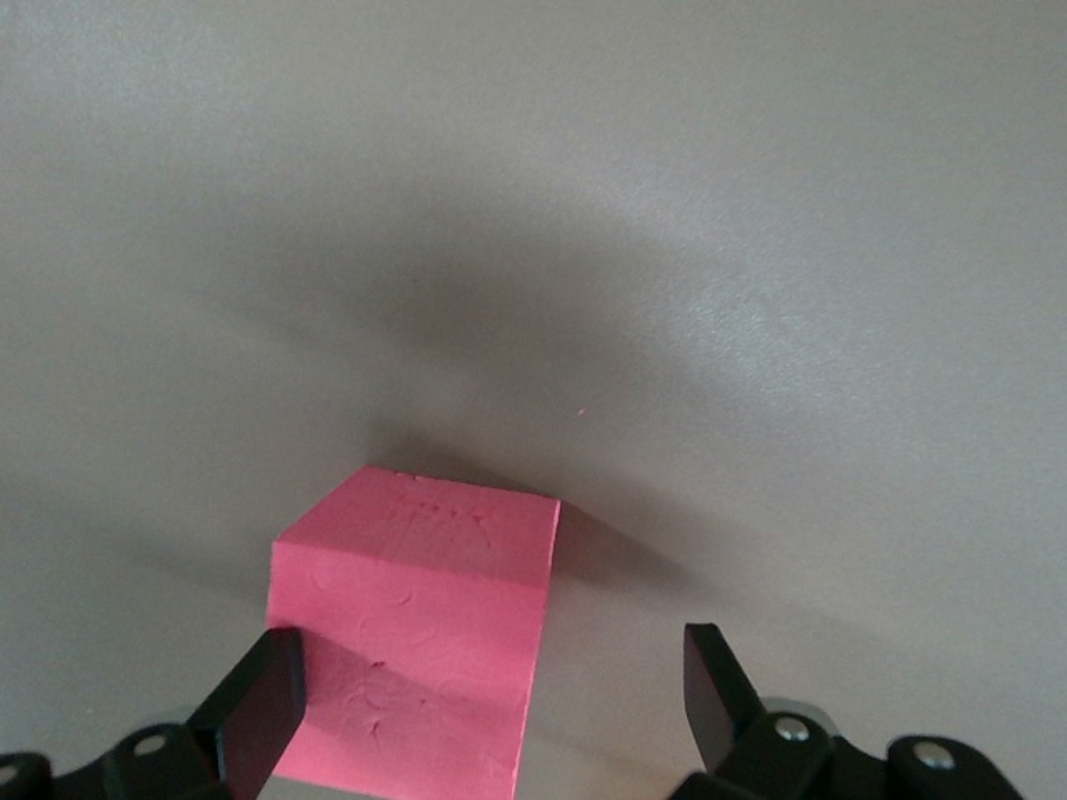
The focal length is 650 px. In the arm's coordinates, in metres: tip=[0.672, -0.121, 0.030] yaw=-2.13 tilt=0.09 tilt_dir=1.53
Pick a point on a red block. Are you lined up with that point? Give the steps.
Red block: at (409, 579)
Spot straight below the gripper: (495, 637)
Offset right in the picture ≈ -0.015 m
Offset up in the picture ≈ 0.027 m
Picture right, in the arm's axes = (cos(yaw), sin(yaw)) = (cos(-2.13), sin(-2.13)) = (-0.531, -0.848)
Picture up, in the arm's axes = (-sin(yaw), cos(yaw)) = (0.848, -0.531)
Move = offset right · picture right + offset up · picture up = -0.015 · (-0.531, -0.848) + 0.027 · (0.848, -0.531) = (0.031, -0.002) m
Goal = tip + move = (0.672, -0.121) + (0.031, -0.002) = (0.703, -0.123) m
Distance to move = √(0.031² + (-0.002)²) = 0.031 m
Lined up (within 0.02 m)? 0.031 ≥ 0.02, so no
